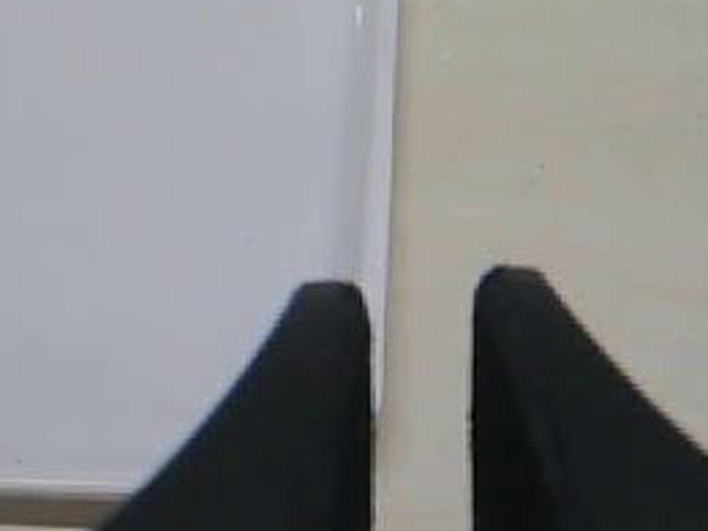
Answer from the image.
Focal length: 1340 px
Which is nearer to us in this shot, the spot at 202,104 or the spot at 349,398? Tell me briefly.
The spot at 349,398, by the look of it.
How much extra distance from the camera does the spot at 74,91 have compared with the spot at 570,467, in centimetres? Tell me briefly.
Estimated 37.4 cm.
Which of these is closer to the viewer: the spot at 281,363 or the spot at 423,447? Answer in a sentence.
The closer one is the spot at 281,363.
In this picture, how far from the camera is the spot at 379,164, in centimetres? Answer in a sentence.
That's 42.2 cm.
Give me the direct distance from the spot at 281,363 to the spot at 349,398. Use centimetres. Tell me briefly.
Straight line: 0.6 cm.
